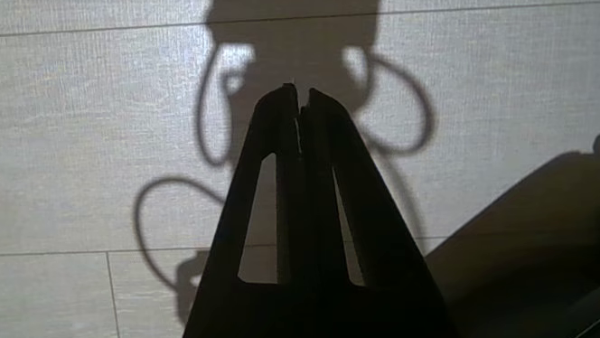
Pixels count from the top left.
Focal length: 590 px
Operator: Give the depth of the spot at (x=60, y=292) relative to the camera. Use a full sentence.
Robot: Relative to the camera, the spot at (x=60, y=292) sits at a depth of 0.538 m.
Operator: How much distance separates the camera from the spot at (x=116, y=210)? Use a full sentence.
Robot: Looking through the camera, the spot at (x=116, y=210) is about 0.513 m away.
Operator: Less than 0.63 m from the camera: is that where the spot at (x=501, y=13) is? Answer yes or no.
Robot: Yes.
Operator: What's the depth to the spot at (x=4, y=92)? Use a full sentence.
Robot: The estimated depth of the spot at (x=4, y=92) from the camera is 0.472 m.
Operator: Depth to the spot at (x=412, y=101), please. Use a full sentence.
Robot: The spot at (x=412, y=101) appears at a camera distance of 0.496 m.
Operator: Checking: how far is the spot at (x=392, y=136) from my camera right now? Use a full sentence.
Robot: From the viewpoint of this photo, the spot at (x=392, y=136) is 0.505 m away.
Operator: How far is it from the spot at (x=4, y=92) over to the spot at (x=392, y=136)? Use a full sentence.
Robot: The spot at (x=392, y=136) lies at a distance from the spot at (x=4, y=92) of about 0.330 m.
